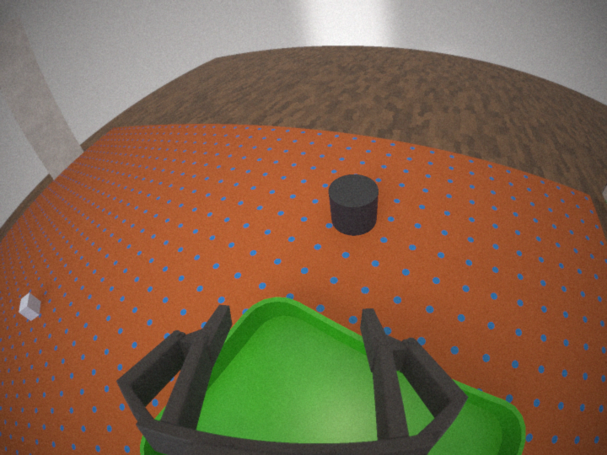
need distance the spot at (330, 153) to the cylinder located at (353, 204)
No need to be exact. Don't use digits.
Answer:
Fifteen centimetres.
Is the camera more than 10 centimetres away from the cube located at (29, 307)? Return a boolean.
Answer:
True
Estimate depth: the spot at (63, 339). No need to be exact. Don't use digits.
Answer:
Twenty-one centimetres.
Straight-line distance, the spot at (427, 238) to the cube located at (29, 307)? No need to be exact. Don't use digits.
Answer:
Fifty-one centimetres.
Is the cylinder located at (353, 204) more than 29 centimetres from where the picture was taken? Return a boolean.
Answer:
False
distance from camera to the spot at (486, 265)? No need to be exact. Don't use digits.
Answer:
Twenty-one centimetres.
